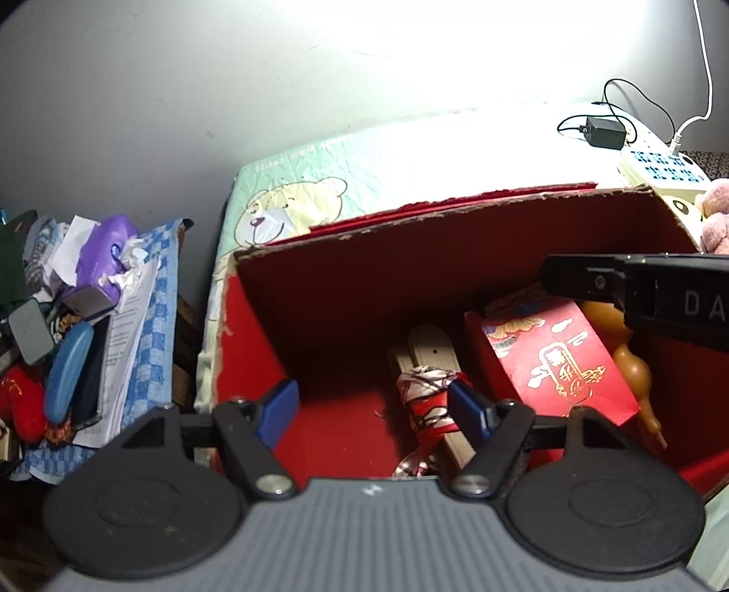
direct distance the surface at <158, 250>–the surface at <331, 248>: 40.4 centimeters
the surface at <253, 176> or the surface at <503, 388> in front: the surface at <503, 388>
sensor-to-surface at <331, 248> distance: 19.0 centimeters
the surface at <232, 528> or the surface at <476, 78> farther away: the surface at <476, 78>
